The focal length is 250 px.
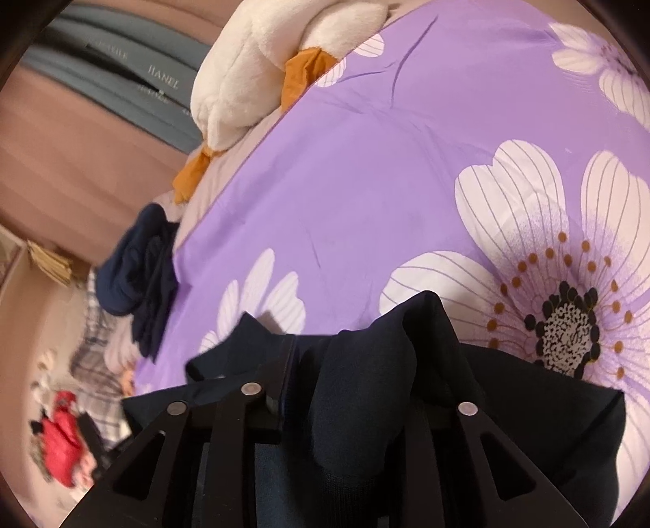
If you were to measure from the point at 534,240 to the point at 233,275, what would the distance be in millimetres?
324

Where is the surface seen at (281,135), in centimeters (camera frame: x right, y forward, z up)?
(-5.5, 28.9, 18.9)

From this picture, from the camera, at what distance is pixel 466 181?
0.452 ft

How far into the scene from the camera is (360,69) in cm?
22.6

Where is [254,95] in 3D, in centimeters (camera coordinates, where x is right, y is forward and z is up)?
(-11.7, 33.0, 31.0)

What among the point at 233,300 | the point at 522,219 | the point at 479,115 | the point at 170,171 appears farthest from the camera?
the point at 170,171

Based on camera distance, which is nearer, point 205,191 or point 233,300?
point 233,300

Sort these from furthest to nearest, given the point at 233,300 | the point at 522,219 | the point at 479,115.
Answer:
the point at 233,300 → the point at 479,115 → the point at 522,219

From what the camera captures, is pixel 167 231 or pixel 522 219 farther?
pixel 167 231

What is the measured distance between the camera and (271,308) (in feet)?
0.790

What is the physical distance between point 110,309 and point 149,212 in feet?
0.865

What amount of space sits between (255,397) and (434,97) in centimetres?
26.4

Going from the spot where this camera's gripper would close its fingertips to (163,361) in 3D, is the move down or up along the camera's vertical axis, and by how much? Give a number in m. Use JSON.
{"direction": "down", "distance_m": 0.142}

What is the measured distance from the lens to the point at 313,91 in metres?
0.259

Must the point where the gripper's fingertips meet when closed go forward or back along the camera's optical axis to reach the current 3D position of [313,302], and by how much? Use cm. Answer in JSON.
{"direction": "forward", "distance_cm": 7.4}

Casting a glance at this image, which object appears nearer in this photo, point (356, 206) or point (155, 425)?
point (155, 425)

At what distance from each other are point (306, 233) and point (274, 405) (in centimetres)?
18.8

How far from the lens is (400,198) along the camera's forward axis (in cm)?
17.4

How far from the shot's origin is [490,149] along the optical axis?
12.9 cm

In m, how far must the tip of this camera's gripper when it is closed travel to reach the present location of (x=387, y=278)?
0.064

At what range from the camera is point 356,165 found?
22.1cm

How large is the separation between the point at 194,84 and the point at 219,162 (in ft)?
0.633

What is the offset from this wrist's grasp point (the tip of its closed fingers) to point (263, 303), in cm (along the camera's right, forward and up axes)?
(-6.2, 12.3, 1.1)

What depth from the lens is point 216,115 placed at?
35.8cm

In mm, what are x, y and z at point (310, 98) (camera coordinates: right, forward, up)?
(-16, 262, 231)

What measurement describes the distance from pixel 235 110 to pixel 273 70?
10.5 cm

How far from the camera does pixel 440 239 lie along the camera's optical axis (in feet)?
0.465
